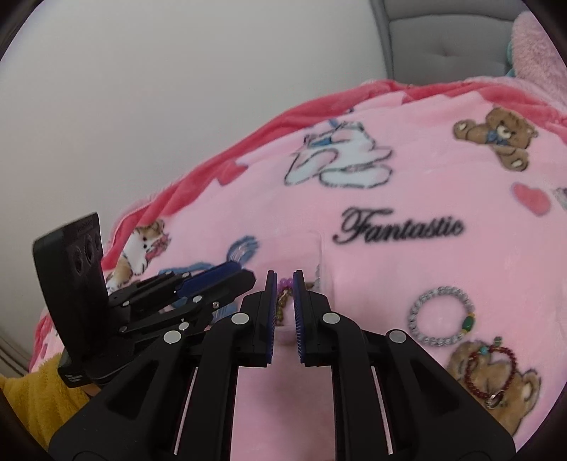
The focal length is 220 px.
Along the camera's viewing axis, the spot at 217,175 is 20.0 inches out.
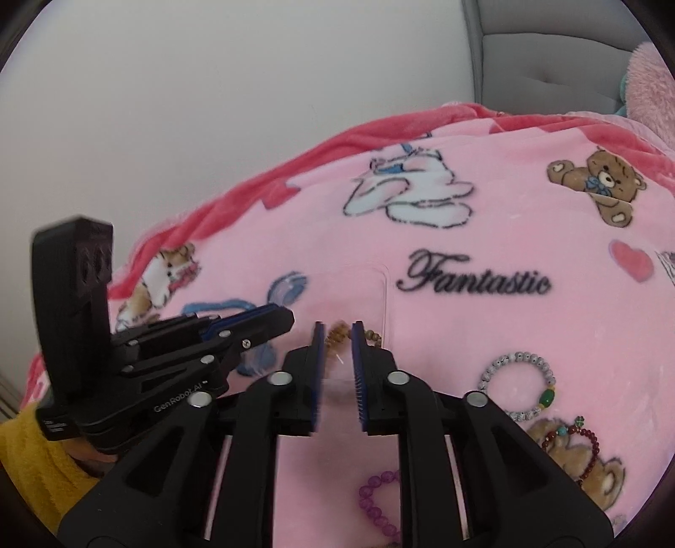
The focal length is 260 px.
Along the camera's viewing axis, the spot at 234,251 is 15.8 inches out.
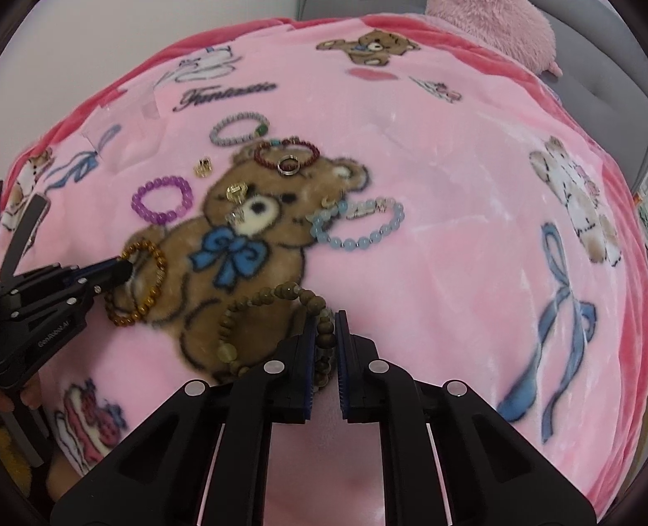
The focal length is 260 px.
Along the camera's viewing axis, the spot at 238,177 is 8.3 inches out.
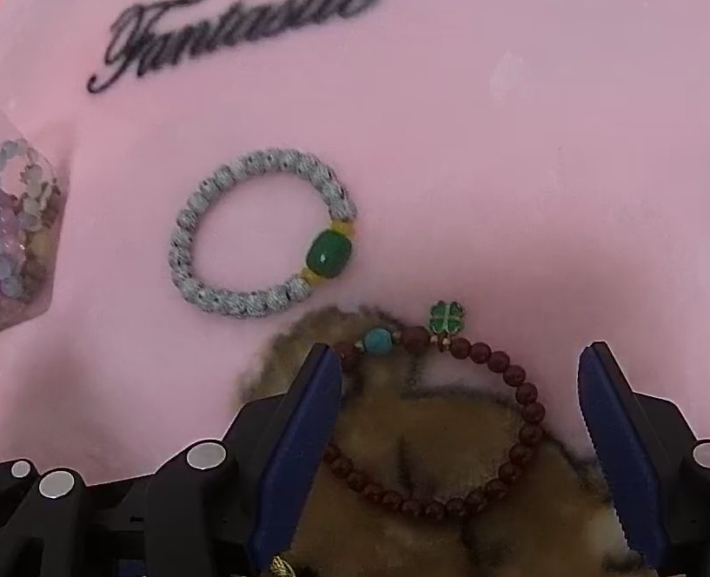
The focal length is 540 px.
Along the camera's viewing axis, the spot at 519,552 is 4.5 inches out.
